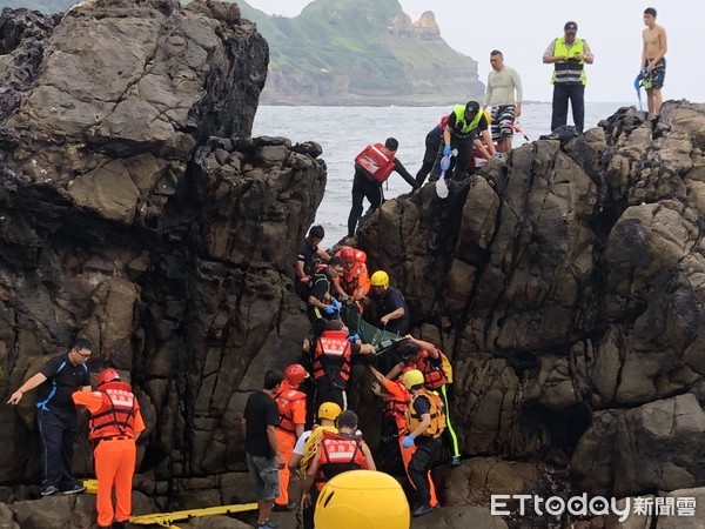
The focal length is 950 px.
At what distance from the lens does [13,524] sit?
13.5m

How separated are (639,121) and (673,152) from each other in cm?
127

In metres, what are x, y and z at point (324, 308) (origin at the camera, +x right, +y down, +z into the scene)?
(-0.50, 0.80, 17.28)

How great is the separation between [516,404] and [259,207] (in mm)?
6327

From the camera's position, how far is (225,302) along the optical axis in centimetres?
1644

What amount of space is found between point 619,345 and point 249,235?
716 centimetres

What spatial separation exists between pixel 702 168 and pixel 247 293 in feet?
30.3

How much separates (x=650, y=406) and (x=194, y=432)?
8019mm

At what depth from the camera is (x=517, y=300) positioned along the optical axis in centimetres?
1841

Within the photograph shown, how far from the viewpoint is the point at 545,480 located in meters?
18.1

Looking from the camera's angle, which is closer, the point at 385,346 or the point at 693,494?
the point at 693,494

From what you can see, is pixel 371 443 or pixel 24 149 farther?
pixel 371 443

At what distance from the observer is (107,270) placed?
1595 cm

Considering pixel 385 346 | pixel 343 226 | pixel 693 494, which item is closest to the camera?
pixel 693 494

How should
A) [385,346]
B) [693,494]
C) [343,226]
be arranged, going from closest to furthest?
[693,494] < [385,346] < [343,226]

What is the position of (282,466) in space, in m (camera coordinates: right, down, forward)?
(-1.08, 3.11, 14.64)

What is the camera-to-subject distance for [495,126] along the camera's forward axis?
2070 centimetres

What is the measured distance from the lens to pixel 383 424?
1780 centimetres

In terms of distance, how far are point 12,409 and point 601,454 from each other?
33.6ft

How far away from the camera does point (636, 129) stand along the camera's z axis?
63.3ft

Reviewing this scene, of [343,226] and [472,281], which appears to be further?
[343,226]

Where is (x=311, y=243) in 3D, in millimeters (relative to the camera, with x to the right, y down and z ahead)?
(-785, -398, 18375)

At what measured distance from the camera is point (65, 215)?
1537 cm
